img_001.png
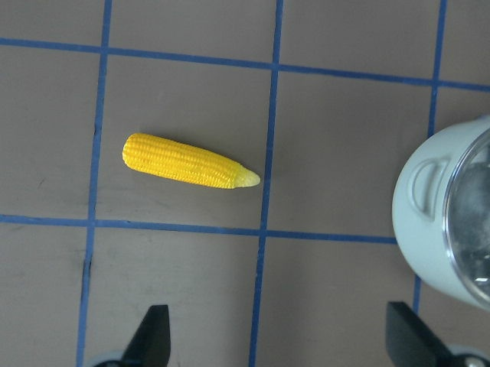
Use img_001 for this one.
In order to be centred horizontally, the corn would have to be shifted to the right.
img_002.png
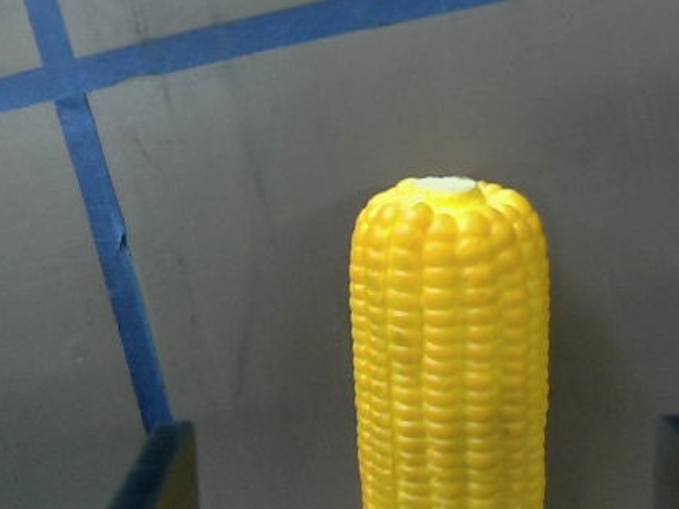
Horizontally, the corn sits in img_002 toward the right.
